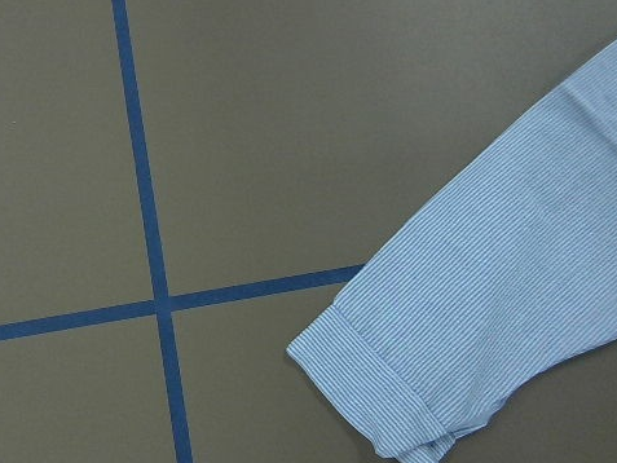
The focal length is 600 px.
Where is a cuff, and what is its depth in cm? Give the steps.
Location: (349, 373)
Endpoints: (347, 419), (396, 374)
Size in the image = sqrt((396 - 347)**2 + (419 - 374)**2) = 67 px
Real size ~ 4.3 cm
Distance = focal length * real size / size in the image = 600 * 4.3 / 67 = 38.5 cm
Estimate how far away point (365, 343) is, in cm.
39.5
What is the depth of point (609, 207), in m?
0.427
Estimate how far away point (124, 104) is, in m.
0.435
